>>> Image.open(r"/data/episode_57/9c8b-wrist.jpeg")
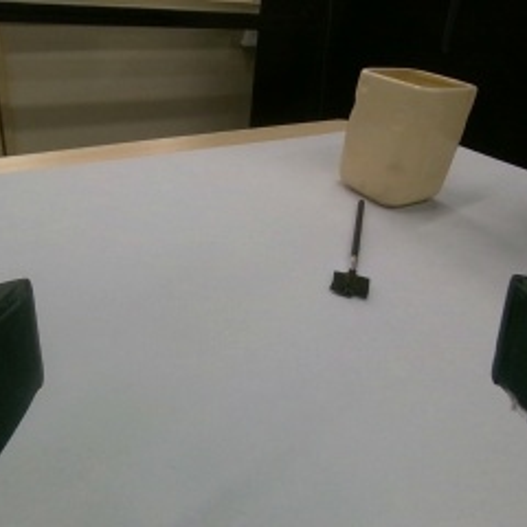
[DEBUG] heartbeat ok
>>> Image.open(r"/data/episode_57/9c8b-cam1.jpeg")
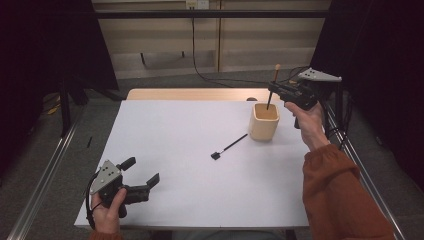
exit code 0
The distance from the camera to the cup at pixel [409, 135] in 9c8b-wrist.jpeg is 40.3 cm.
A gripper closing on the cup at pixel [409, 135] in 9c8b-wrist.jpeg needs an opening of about 10.0 cm.
